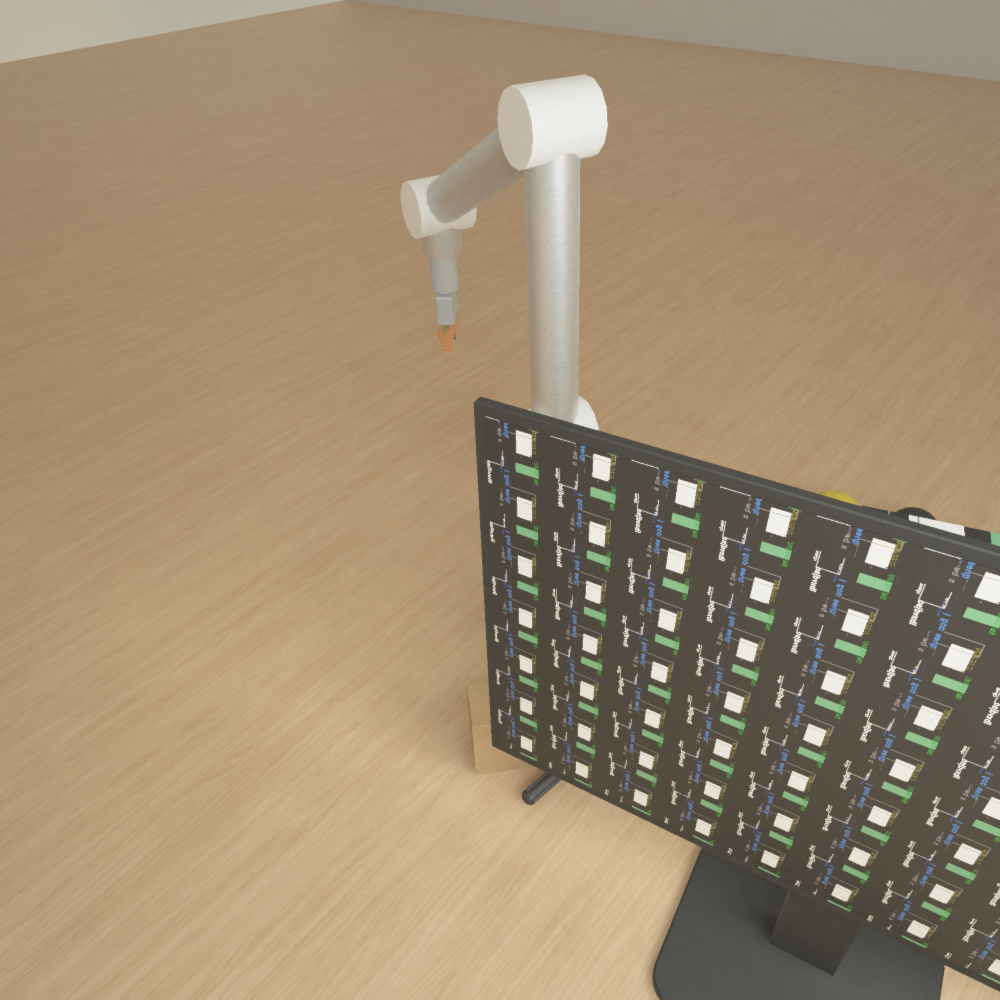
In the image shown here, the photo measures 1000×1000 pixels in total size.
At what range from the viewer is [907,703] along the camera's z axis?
1.602 ft

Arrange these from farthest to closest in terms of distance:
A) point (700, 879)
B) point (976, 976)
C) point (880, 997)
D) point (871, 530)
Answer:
point (700, 879) → point (880, 997) → point (976, 976) → point (871, 530)

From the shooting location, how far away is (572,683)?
0.646 metres

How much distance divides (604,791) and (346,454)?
2.598 feet

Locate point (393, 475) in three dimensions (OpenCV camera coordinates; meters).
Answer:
(-0.168, -0.039, 1.300)

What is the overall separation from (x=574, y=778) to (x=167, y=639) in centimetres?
58.7

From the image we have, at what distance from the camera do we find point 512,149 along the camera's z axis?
890 millimetres

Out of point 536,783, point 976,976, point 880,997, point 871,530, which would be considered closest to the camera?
point 871,530

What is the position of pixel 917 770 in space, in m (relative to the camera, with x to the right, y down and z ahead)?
(0.260, 0.169, 0.514)

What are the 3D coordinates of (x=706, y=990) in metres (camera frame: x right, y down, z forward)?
(0.177, 0.420, 0.705)

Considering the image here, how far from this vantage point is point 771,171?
2385 mm

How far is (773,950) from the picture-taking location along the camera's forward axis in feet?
2.391

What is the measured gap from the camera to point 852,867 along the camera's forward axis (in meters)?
0.600

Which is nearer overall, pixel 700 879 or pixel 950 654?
pixel 950 654

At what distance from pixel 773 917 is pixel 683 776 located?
22.5 cm

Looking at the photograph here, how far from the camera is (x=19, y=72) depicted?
12.120 feet

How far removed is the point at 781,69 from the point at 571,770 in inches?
137.25

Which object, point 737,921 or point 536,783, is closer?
point 737,921

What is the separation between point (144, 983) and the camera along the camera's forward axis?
0.730 meters

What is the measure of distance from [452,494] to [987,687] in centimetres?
88.1

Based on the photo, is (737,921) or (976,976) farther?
(737,921)

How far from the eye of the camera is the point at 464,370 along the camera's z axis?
1548 millimetres

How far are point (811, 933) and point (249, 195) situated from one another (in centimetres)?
227.3
